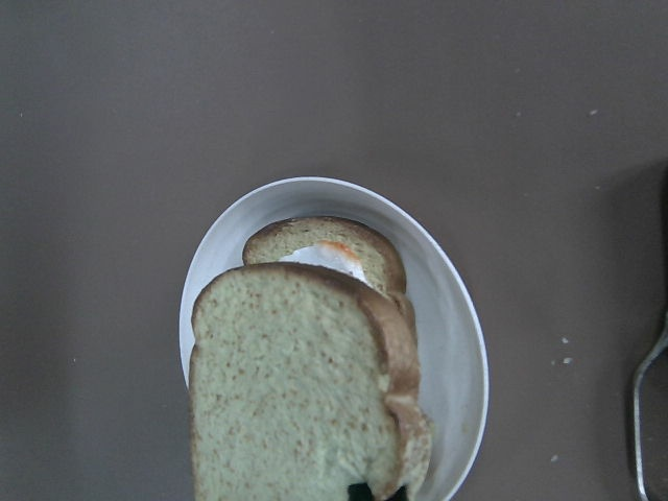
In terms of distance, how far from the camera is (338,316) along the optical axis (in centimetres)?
16.9

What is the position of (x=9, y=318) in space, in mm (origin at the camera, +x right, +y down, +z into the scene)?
(-334, 72, 494)

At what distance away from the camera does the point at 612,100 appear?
0.21 m

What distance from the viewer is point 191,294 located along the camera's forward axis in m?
0.32

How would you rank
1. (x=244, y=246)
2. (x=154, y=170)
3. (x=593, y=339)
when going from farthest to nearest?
(x=154, y=170), (x=244, y=246), (x=593, y=339)

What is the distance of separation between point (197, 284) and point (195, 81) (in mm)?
142

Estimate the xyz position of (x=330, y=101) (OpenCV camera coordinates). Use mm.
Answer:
(-3, -87, 284)

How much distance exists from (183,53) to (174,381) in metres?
0.24

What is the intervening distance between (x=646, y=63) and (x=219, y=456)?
0.24 meters

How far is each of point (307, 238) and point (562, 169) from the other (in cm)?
13.4

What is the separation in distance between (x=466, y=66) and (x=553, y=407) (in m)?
0.17

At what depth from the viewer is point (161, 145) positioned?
1.181 feet

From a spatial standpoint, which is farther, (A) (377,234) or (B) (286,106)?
(B) (286,106)

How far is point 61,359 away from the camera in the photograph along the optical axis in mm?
450

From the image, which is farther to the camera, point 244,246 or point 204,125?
point 204,125

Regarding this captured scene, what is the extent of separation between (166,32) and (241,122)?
10.0 centimetres

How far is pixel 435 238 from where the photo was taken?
10.12 inches

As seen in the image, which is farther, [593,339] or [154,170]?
[154,170]

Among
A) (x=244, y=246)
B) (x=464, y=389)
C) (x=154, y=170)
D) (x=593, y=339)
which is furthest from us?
(x=154, y=170)

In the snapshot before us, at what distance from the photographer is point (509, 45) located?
0.23 metres

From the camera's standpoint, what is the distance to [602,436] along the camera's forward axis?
8.76 inches

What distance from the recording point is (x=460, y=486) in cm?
26.0

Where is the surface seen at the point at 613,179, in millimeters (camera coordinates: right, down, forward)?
(123, -31, 214)
